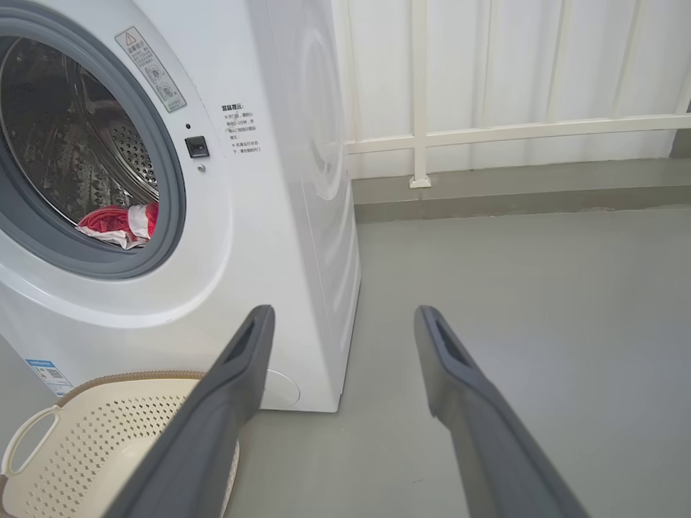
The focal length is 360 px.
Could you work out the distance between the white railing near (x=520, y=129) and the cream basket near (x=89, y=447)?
About 125.0 centimeters

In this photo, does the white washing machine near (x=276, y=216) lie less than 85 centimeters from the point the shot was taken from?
Yes

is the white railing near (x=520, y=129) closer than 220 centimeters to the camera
Yes

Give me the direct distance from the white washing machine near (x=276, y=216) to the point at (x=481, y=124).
About 92.9 centimeters

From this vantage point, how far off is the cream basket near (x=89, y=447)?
About 52.5 centimeters

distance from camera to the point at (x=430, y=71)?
About 102.0 centimeters

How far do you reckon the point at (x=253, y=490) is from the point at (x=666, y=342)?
About 71.3 centimeters

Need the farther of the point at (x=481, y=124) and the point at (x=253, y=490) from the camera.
The point at (x=481, y=124)

